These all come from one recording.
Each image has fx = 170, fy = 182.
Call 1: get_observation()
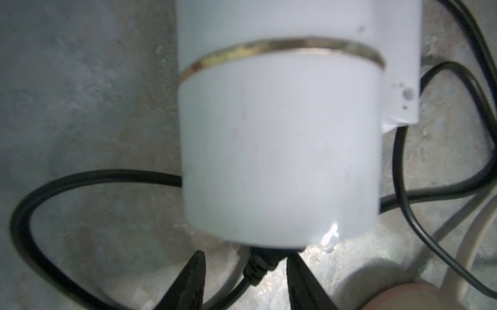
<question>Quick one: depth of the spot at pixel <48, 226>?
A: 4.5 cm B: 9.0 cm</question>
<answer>B: 9.0 cm</answer>
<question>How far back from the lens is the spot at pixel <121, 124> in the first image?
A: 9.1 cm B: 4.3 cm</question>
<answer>A: 9.1 cm</answer>
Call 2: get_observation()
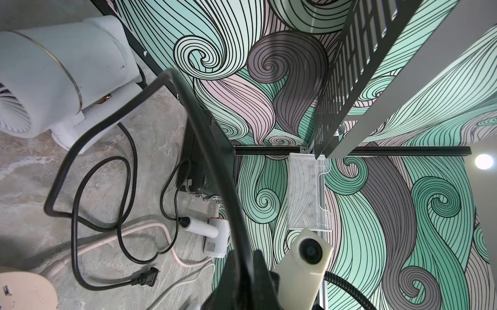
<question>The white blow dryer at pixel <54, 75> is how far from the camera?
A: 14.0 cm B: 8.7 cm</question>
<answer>A: 14.0 cm</answer>
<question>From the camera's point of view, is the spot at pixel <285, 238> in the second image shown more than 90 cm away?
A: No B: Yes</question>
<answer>A: No</answer>
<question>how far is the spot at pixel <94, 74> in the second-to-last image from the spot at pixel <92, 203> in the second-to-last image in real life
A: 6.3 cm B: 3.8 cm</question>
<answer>A: 6.3 cm</answer>
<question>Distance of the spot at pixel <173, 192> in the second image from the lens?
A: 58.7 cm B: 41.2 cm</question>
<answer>B: 41.2 cm</answer>
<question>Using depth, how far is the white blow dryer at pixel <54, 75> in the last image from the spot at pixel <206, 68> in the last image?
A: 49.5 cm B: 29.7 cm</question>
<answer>B: 29.7 cm</answer>
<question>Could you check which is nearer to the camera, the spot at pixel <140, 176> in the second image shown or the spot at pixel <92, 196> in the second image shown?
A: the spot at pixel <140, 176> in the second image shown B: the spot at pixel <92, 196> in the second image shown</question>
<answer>B: the spot at pixel <92, 196> in the second image shown</answer>
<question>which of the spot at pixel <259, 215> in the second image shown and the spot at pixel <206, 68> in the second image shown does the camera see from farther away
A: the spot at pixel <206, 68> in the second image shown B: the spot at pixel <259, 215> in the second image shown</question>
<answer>B: the spot at pixel <259, 215> in the second image shown</answer>
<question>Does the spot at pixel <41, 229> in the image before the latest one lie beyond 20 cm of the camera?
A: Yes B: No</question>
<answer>B: No</answer>
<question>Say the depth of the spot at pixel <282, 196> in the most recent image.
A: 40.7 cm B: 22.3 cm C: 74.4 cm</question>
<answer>C: 74.4 cm</answer>
